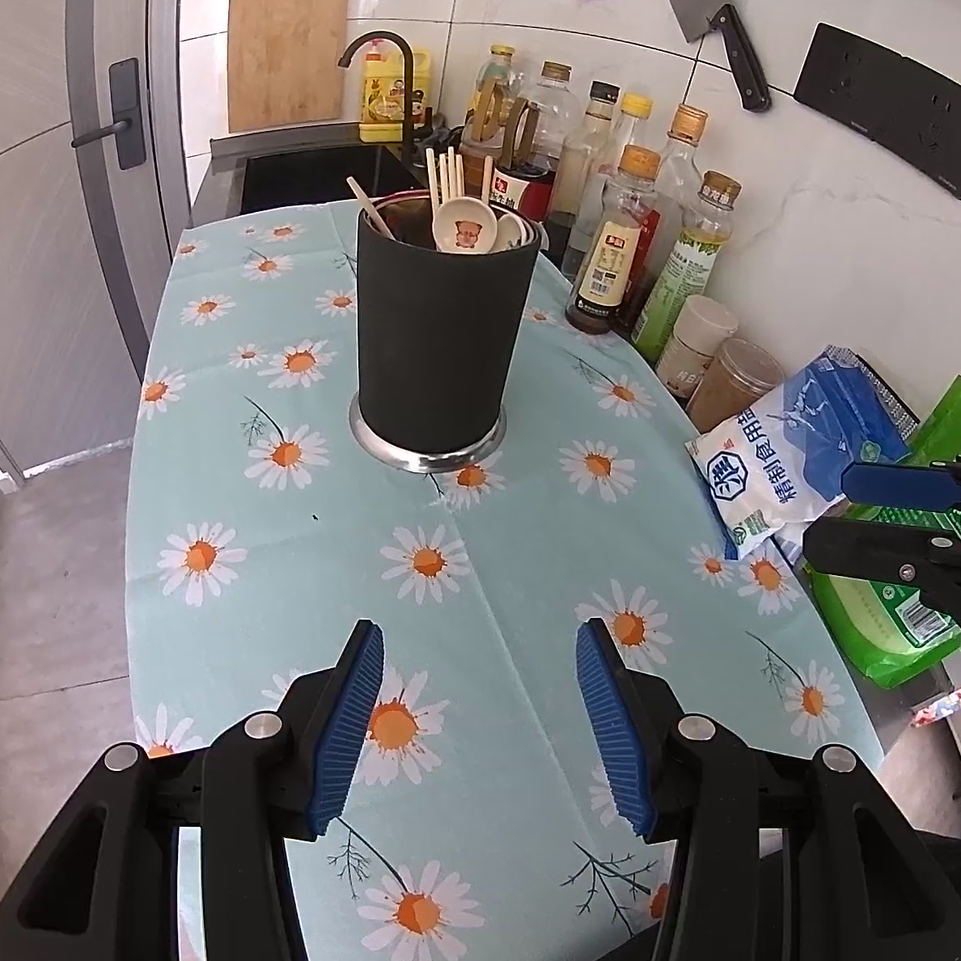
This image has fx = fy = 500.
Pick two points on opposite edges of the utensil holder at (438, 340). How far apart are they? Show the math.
Real span ~ 9.9 cm
Opposite edges: (356, 318), (513, 349)
Span in pixels = sqrt((513 - 356)**2 + (349 - 318)**2) = 160 px
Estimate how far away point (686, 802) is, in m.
0.064
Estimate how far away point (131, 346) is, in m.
1.107
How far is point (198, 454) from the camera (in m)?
0.330
